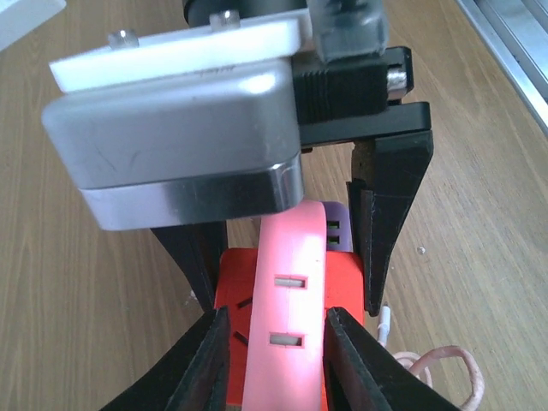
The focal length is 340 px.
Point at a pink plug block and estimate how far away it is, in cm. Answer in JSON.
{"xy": [284, 370], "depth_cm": 9.6}
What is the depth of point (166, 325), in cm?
23.2
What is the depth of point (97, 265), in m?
0.259
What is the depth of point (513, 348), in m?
0.187
